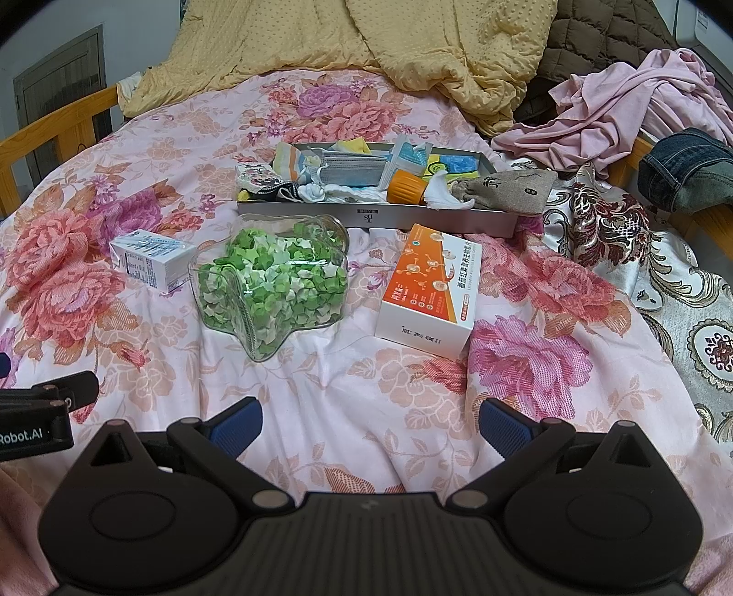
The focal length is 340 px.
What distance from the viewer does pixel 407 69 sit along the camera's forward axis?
601 mm

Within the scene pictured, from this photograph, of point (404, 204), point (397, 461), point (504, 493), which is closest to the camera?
point (504, 493)

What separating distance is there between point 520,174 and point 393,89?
1.555 ft

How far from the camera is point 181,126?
20.75 inches

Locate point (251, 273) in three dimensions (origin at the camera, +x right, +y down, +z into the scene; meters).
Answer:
(-0.104, -0.038, 0.282)

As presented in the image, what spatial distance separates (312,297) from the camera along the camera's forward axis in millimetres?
289

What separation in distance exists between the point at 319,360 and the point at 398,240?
181mm

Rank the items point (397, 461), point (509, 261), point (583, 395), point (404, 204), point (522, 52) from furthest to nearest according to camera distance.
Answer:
1. point (522, 52)
2. point (404, 204)
3. point (509, 261)
4. point (583, 395)
5. point (397, 461)

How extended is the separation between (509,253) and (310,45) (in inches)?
29.54

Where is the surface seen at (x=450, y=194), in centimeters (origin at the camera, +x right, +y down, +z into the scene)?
(9.9, -15.2, 39.4)

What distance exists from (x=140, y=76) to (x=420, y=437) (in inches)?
41.19

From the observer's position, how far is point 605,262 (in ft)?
1.018

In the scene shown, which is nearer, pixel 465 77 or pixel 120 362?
pixel 120 362

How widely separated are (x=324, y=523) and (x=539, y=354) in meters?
0.251

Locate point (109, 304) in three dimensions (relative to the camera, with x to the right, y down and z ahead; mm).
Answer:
(-254, -13, 259)

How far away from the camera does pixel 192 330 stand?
0.878ft

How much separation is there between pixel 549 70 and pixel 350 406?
0.817 meters

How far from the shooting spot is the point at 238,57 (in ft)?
2.201

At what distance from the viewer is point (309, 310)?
0.966ft

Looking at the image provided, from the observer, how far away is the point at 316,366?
0.912 feet

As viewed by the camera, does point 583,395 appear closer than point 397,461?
No

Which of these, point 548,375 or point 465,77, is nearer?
point 548,375

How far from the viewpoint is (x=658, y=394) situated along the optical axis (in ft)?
0.653
